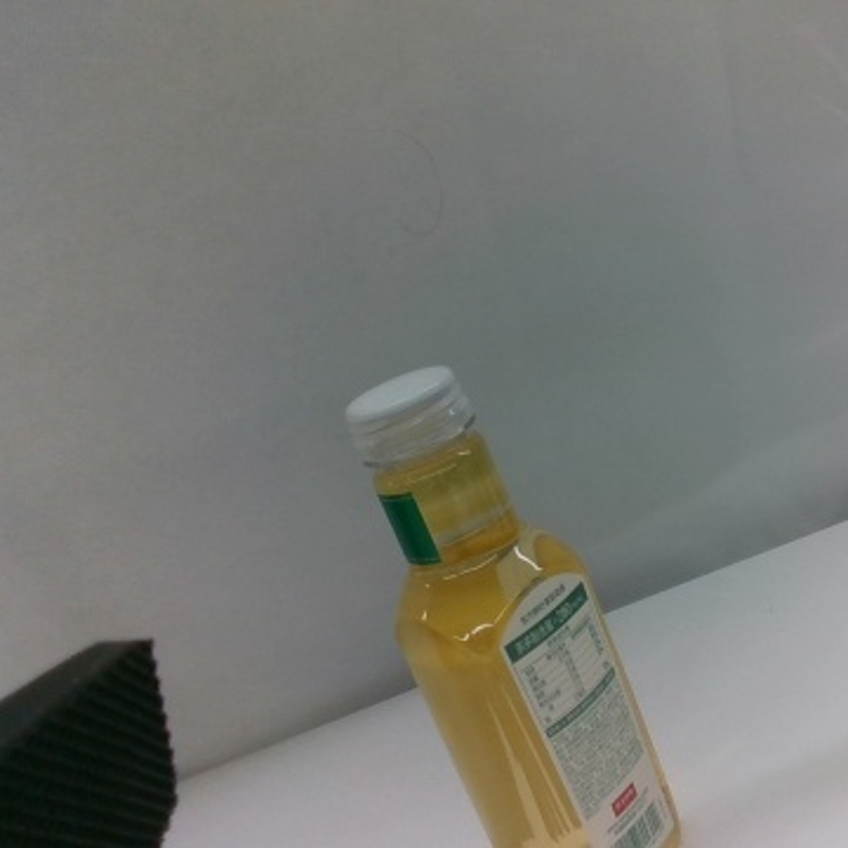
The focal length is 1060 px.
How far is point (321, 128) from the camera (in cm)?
52.6
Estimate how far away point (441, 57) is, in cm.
52.9
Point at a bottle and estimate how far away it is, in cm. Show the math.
Location: (505, 637)
Opposite edges: (408, 659), (591, 591)
Span in pixels = sqrt((591 - 408)^2 + (659 - 591)^2) = 195 px
Physical span ≈ 6.6 cm
Distance = focal length * physical span / span in pixels = 1060 * 6.6 / 195 = 35.9 cm
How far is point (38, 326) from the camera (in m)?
0.525
